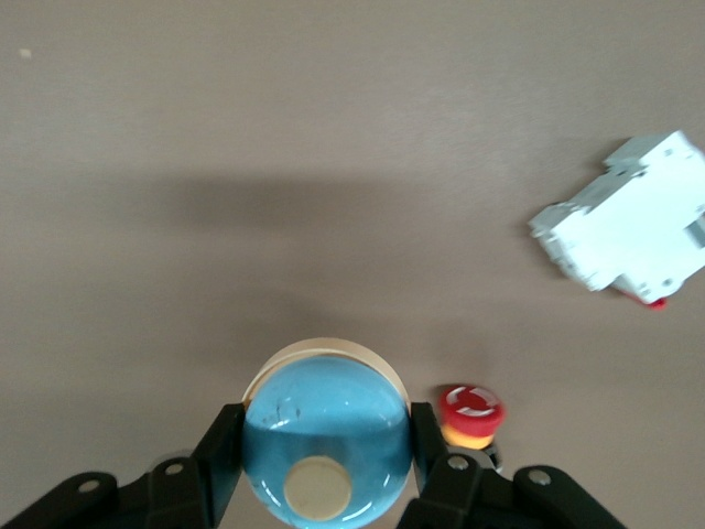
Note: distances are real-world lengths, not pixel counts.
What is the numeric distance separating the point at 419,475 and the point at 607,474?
0.727ft

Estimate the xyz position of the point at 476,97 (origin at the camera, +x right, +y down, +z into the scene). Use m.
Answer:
(0.066, -0.092, 0.233)

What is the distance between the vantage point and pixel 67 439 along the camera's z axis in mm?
294

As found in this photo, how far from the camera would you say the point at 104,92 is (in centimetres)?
24.2

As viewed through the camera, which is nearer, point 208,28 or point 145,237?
point 208,28

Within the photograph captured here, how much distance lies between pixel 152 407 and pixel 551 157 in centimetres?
29.5

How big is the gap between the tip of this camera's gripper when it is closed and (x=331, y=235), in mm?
119

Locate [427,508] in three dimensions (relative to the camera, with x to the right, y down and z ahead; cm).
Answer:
(1.5, 5.1, 8.9)

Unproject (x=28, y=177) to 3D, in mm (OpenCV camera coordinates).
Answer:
(-198, -53, 255)

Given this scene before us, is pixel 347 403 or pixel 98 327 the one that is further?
pixel 98 327

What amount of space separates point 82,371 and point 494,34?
32.6 cm

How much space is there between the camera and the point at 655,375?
26.2 cm

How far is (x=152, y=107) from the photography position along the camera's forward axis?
0.24m

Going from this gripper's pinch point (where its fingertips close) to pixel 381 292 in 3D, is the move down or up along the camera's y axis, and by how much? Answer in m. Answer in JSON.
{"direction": "up", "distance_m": 0.044}

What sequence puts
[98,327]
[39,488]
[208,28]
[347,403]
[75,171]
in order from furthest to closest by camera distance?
[39,488] > [98,327] > [75,171] > [208,28] > [347,403]

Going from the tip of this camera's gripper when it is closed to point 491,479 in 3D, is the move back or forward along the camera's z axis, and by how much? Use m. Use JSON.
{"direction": "back", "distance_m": 0.051}

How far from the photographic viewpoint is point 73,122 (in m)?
0.25

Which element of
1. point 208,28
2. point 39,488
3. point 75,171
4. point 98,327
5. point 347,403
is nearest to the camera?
point 347,403

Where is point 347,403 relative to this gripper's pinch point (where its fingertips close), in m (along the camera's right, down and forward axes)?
(0.009, -0.018, -0.034)

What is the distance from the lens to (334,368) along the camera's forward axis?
0.451 ft

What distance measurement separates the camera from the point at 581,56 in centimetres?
22.5

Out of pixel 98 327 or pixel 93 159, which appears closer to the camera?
pixel 93 159

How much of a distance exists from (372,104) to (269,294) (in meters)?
0.13

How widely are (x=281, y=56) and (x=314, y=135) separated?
0.04 meters

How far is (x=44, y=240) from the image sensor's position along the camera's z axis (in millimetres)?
263

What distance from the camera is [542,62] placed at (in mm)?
227

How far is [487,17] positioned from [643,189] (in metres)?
0.12
